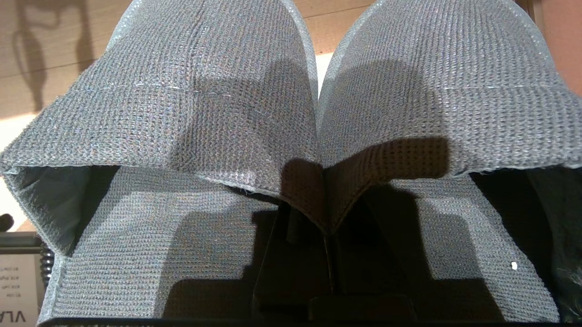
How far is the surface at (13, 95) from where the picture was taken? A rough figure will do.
Roughly 53 centimetres.
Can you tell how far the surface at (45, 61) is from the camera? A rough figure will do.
Roughly 53 centimetres.
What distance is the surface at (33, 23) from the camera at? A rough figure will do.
Roughly 52 centimetres.
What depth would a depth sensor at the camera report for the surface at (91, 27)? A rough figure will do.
Roughly 52 centimetres.
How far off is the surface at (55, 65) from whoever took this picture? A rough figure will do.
Roughly 53 centimetres.
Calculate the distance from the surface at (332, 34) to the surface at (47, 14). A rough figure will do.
Roughly 51 centimetres.
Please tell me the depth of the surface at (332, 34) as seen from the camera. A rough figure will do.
Roughly 53 centimetres.
